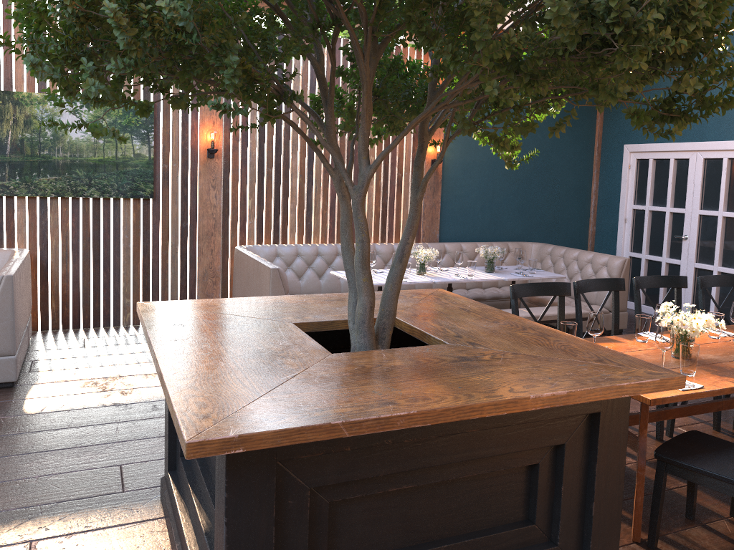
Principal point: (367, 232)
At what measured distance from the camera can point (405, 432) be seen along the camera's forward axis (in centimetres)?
201

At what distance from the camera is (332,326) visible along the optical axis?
298 cm

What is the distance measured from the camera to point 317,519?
2.00m

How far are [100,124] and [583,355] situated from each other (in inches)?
90.2

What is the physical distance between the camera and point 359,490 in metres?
2.05

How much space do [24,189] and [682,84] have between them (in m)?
5.98

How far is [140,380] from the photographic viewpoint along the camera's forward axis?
4.99 meters

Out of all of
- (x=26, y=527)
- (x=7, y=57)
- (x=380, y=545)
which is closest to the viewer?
(x=380, y=545)

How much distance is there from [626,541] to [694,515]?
49 centimetres

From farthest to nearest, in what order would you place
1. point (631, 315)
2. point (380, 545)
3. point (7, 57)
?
point (631, 315) > point (7, 57) > point (380, 545)

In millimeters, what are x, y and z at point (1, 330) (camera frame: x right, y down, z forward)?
(-2680, 720, 4644)

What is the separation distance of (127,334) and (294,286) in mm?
1787

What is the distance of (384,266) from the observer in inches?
296

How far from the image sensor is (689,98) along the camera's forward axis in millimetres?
2202

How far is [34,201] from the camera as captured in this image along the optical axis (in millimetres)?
6206

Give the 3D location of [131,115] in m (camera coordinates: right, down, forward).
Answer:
(-2.38, -1.18, 6.42)

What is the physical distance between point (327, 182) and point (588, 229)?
405 cm

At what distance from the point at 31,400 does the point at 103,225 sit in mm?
2370

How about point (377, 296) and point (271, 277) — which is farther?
point (271, 277)

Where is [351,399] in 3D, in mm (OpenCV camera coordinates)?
(-47, 513, 1945)

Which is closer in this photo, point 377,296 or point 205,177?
point 377,296

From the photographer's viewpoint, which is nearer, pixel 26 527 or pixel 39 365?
pixel 26 527

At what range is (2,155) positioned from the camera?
236 inches
